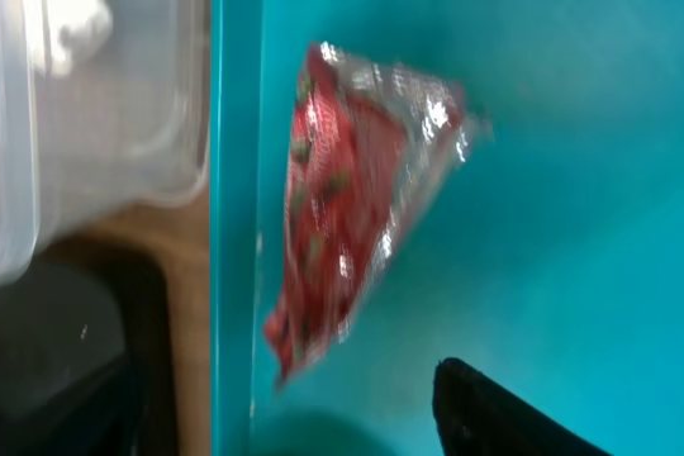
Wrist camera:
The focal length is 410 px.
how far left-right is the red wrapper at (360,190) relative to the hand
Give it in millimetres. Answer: 26 millimeters right.
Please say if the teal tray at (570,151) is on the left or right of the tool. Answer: Right.
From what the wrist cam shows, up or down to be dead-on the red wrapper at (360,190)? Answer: Up.
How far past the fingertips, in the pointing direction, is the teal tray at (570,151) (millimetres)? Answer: 69 millimeters.
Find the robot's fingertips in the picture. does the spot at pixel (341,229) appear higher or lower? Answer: Higher.
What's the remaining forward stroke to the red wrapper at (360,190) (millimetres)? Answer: 70 millimeters.
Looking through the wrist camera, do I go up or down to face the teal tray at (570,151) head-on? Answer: Up.
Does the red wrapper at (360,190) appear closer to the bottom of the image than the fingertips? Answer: No.
